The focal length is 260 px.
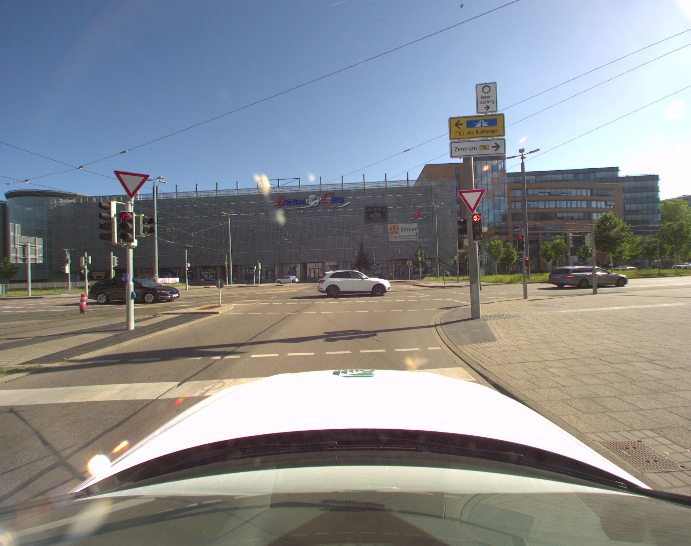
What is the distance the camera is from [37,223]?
66.5 metres

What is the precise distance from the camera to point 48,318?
9.62 meters

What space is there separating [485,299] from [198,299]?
55.9 ft

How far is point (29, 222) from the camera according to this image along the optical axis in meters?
66.5

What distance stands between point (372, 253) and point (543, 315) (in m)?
55.1

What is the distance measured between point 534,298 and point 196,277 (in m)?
71.2

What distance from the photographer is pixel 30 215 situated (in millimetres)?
66379

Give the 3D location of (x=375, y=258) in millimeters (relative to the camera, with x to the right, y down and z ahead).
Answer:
(6153, -3097, 62458)

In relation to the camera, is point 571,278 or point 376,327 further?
point 571,278

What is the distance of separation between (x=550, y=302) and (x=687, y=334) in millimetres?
5946

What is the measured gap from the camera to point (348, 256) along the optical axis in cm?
6283

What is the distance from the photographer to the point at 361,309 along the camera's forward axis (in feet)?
34.9

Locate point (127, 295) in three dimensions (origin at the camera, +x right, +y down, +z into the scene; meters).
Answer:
(-6.17, 0.66, 7.17)

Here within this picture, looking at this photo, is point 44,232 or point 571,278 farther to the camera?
point 44,232

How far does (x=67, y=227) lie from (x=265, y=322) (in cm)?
9614

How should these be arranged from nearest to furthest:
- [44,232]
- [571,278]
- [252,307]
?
[252,307] → [571,278] → [44,232]

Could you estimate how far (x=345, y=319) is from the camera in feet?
27.9

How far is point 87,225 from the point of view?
218ft

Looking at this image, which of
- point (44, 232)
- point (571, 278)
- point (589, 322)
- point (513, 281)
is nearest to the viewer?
point (589, 322)

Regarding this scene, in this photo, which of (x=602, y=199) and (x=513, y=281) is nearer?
(x=513, y=281)

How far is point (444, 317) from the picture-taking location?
860 centimetres

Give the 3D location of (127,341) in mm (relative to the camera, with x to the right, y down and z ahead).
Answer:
(-5113, 1583, 5931)

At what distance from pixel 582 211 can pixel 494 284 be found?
222 ft
